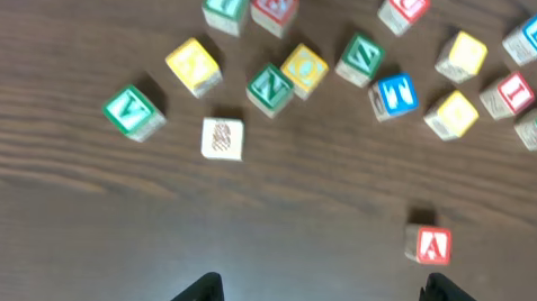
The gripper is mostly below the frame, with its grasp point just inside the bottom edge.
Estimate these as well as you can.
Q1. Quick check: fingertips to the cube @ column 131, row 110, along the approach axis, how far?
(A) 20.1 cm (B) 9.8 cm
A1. A

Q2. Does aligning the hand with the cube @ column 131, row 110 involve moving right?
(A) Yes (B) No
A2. B

